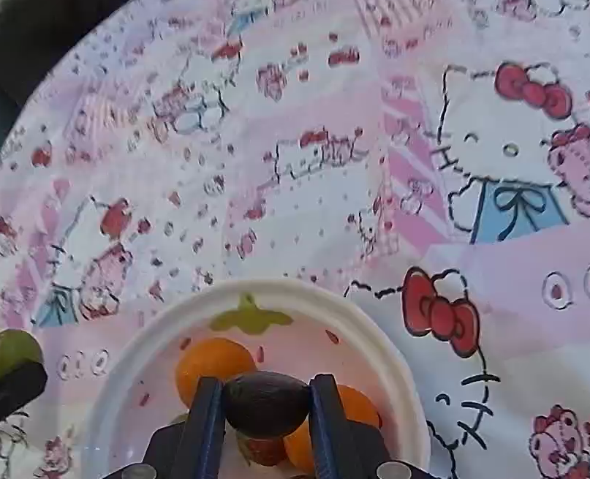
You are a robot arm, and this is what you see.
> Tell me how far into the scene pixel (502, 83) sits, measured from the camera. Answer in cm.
25.3 centimeters.
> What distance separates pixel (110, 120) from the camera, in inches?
17.2 inches.
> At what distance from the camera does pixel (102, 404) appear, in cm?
24.6 centimeters.
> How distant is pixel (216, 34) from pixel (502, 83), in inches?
13.2 inches.
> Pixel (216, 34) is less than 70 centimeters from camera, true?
Yes.
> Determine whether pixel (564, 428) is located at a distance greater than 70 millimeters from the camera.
Yes.
